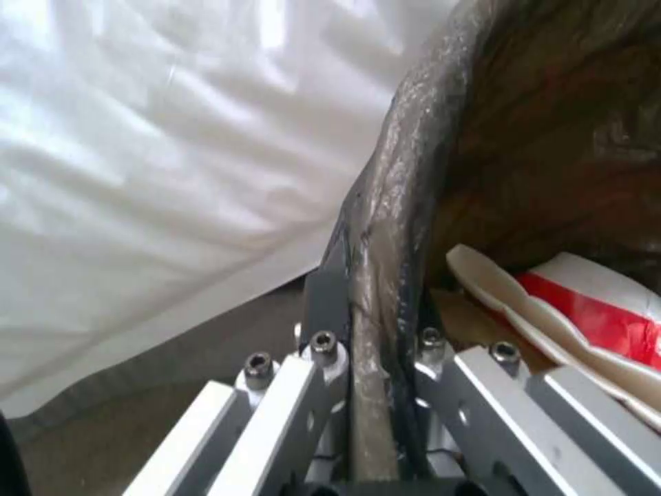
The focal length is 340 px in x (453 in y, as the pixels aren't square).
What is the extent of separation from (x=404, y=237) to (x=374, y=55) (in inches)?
8.10

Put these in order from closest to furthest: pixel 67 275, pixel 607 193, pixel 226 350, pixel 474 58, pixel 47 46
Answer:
pixel 474 58 → pixel 607 193 → pixel 47 46 → pixel 67 275 → pixel 226 350

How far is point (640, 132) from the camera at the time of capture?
16.9 cm

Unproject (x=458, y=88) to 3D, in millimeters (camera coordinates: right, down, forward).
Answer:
(42, -39, 109)

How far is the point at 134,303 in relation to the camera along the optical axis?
32.7cm

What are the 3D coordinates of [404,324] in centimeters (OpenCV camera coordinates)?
(2.3, 1.7, 10.4)

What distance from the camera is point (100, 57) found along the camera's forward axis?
0.248 metres

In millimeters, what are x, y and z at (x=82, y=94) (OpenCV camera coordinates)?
(-186, -89, 253)

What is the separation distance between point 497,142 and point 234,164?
0.658ft

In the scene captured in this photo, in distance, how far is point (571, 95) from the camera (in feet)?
0.515

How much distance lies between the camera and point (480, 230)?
0.212 meters

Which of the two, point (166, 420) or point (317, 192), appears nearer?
point (317, 192)

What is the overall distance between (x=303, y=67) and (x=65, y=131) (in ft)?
0.615

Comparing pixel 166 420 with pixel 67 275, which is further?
pixel 166 420

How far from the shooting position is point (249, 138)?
0.914 ft

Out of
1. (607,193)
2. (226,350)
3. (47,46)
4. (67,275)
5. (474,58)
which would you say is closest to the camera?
(474,58)

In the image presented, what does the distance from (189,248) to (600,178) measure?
308 millimetres

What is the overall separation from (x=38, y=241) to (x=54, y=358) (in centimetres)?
10.7

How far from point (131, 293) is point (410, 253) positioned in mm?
305

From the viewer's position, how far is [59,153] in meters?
0.260

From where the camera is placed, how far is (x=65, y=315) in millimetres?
312

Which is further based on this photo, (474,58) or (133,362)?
(133,362)

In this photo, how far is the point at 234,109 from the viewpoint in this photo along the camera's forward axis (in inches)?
10.64
